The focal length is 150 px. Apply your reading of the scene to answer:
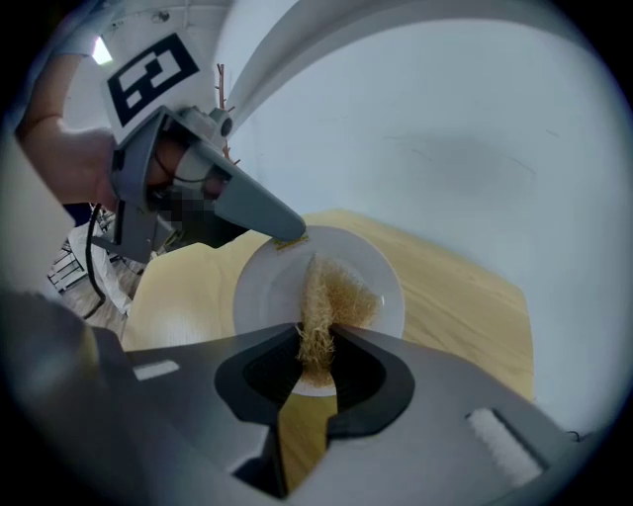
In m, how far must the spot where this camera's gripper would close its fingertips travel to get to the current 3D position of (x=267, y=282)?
0.054

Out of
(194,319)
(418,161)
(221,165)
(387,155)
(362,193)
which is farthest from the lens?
(362,193)

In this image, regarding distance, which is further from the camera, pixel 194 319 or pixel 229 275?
pixel 229 275

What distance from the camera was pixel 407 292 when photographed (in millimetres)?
192

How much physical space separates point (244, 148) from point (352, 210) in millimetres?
1257

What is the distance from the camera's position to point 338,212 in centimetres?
47.6

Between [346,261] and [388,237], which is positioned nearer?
[346,261]

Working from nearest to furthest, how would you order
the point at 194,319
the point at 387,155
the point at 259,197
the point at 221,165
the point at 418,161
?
the point at 221,165 → the point at 259,197 → the point at 194,319 → the point at 418,161 → the point at 387,155

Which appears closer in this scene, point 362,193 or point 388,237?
point 388,237

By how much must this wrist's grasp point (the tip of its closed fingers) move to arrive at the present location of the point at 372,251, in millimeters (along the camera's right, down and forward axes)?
(62, -54, 37)

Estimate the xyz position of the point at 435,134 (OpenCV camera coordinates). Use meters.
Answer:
(0.254, -0.254, 0.220)

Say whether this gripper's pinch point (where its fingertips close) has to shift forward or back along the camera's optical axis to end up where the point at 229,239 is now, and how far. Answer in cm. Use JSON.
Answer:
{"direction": "forward", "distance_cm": 2.4}

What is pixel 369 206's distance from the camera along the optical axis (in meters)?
0.428

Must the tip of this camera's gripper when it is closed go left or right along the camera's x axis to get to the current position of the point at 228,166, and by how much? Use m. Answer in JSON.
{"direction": "left", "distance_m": 0.047}

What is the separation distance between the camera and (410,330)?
5.61 inches

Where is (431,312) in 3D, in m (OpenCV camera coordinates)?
(0.148, 0.078, 0.158)

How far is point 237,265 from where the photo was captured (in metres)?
0.246

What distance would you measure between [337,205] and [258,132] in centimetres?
84.1

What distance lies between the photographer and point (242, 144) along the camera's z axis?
3.654 ft

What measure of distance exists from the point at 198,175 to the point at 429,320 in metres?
0.262

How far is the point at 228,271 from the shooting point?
233 mm

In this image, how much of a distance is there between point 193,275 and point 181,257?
97 mm

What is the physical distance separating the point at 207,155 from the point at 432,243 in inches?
16.41

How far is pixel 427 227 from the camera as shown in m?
0.313

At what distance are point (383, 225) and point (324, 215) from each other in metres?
0.176

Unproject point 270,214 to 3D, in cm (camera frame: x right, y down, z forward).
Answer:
(-3.5, -2.8, 10.7)

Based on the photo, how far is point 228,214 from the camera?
0.090 meters
